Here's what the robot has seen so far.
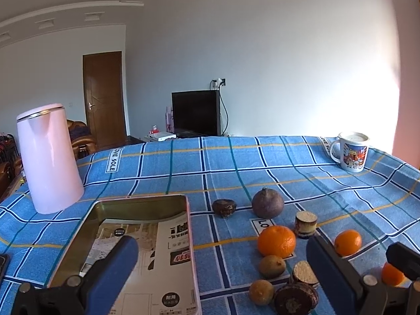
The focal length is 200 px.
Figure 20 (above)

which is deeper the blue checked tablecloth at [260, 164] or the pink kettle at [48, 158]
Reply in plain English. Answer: I'd go with the blue checked tablecloth.
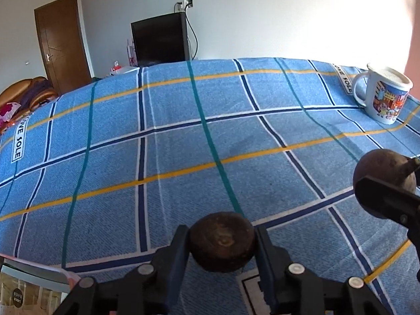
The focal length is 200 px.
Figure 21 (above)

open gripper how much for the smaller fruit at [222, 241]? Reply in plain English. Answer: About 35 millimeters, judging by the image.
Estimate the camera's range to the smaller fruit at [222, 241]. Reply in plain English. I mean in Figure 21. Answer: I'd say 102 millimeters.
